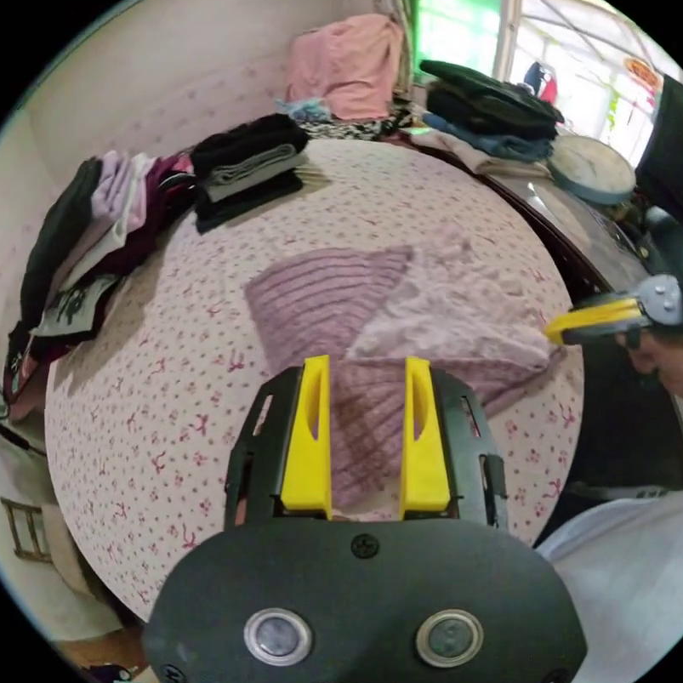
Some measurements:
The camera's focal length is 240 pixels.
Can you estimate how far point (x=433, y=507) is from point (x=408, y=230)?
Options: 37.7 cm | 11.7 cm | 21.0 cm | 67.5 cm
37.7 cm
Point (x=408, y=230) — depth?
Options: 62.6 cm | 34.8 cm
34.8 cm
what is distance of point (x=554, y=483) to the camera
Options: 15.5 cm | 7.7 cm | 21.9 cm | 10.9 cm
15.5 cm
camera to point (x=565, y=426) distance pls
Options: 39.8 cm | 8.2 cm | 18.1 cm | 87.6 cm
18.1 cm
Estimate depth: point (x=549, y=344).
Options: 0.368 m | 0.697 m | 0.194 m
0.194 m
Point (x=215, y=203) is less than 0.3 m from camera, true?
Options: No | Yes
No
